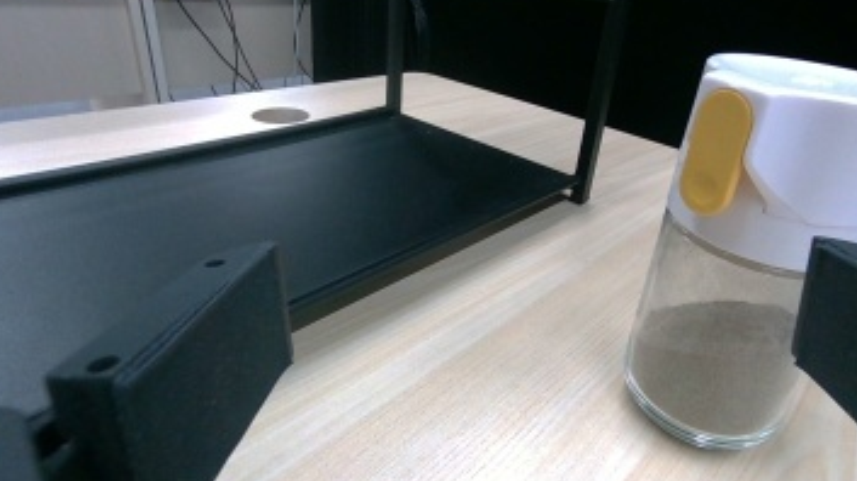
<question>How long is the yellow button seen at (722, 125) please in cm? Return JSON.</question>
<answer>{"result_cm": 2.7}</answer>
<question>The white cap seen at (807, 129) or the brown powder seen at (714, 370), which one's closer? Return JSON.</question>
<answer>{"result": "white cap"}</answer>
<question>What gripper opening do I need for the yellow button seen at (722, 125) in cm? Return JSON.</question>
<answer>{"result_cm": 1.2}</answer>
